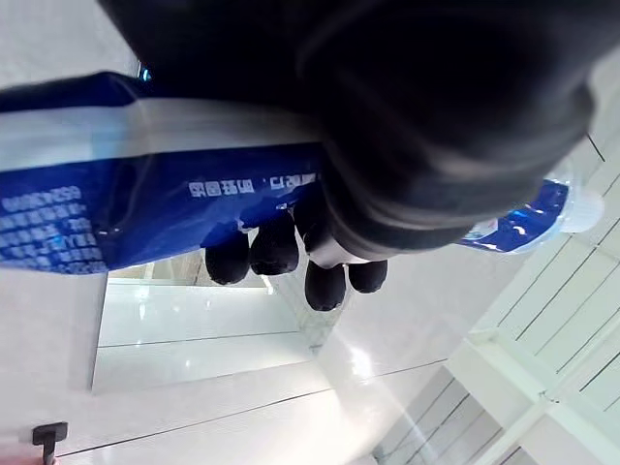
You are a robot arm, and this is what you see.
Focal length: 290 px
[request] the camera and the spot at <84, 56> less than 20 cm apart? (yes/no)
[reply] no
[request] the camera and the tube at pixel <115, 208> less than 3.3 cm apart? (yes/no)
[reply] no
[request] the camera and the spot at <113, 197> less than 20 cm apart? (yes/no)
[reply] yes
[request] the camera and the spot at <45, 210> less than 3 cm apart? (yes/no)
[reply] no
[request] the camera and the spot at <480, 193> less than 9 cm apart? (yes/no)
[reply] yes
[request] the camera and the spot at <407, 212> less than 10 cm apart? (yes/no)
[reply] yes
